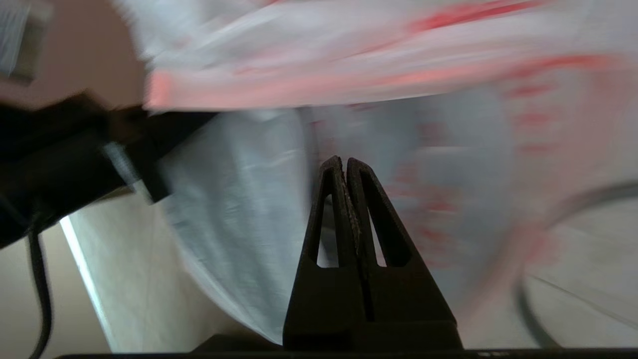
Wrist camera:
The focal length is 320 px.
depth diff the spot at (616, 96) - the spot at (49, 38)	-14.4 cm
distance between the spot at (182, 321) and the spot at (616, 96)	89.3 cm
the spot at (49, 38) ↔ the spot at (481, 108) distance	60.1 cm
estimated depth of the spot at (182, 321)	77.9 cm
